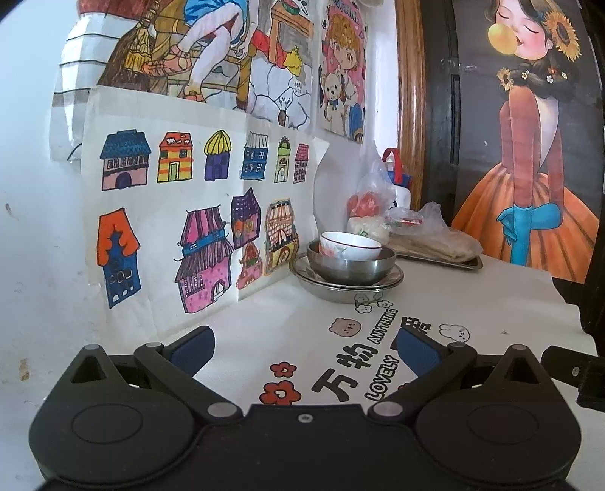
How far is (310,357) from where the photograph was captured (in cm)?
25.6

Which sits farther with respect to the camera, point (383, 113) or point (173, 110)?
point (383, 113)

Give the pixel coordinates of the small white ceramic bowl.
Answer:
(349, 246)

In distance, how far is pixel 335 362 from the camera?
0.250 meters

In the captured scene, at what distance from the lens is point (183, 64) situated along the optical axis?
0.669ft

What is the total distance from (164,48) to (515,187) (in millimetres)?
1001

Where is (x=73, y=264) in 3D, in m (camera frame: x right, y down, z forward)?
(-0.180, 0.003, 0.165)

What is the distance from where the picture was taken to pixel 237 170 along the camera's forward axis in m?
0.303

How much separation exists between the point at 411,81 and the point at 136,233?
752 mm

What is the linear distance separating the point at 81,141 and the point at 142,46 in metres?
0.100

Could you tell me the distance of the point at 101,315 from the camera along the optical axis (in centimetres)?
19.4

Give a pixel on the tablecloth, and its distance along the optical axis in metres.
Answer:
(472, 302), 0.373 metres

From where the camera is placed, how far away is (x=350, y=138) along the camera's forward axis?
22.76 inches

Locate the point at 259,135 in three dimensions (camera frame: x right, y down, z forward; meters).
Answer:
(-0.058, -0.158, 0.328)

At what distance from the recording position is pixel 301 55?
13.99 inches

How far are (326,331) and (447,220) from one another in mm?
782

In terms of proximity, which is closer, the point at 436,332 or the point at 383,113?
the point at 436,332

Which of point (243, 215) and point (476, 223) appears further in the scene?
point (476, 223)

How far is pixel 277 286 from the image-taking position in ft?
1.311

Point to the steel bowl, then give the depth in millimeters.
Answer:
(349,266), 357 millimeters
